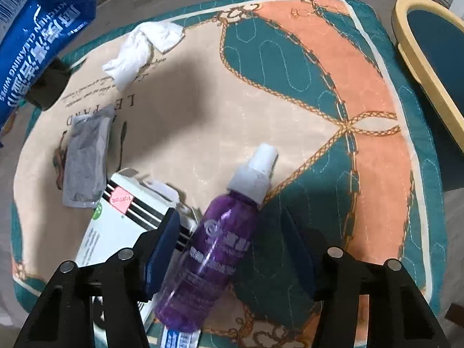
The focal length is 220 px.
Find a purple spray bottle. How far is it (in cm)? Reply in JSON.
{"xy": [213, 249], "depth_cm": 10.3}
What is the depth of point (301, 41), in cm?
16.6
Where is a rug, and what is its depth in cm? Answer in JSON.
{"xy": [300, 75], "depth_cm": 15.7}
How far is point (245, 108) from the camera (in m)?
0.16
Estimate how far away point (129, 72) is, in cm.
18.7
